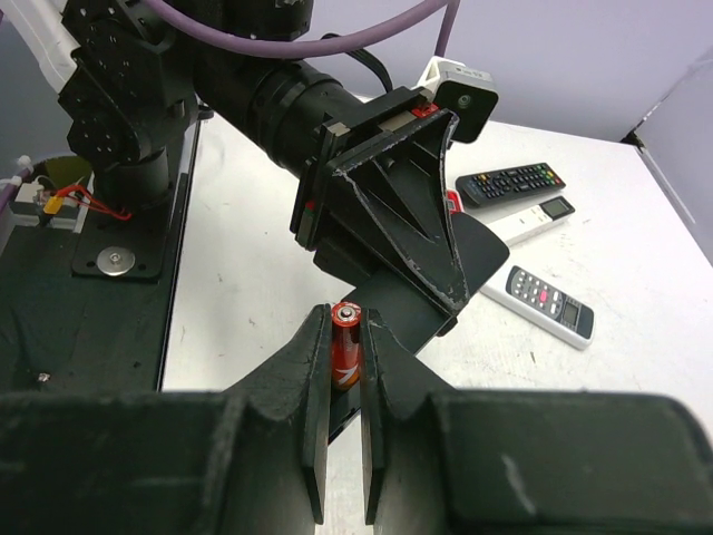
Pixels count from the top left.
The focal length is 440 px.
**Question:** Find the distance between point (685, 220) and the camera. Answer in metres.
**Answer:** About 0.679 metres.

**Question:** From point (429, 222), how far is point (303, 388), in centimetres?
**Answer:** About 14.5 centimetres.

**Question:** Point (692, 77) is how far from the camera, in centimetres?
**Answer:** About 71.2 centimetres.

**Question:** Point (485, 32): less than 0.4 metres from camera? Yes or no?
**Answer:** No.

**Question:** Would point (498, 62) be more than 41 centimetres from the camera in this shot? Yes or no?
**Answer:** Yes.

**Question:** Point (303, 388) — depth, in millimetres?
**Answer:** About 81 millimetres.

